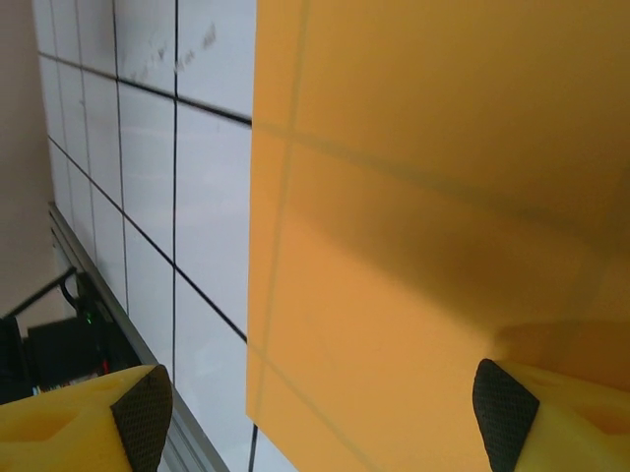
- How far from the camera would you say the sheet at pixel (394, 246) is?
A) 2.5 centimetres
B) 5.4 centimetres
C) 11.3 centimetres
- C
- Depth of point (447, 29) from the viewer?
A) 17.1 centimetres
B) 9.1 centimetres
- B
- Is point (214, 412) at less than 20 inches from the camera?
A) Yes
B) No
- A
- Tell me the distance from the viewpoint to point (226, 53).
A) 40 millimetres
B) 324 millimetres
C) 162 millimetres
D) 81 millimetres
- C
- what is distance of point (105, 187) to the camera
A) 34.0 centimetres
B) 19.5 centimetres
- A
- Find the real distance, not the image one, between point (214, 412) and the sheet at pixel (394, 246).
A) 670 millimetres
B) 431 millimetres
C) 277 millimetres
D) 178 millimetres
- D
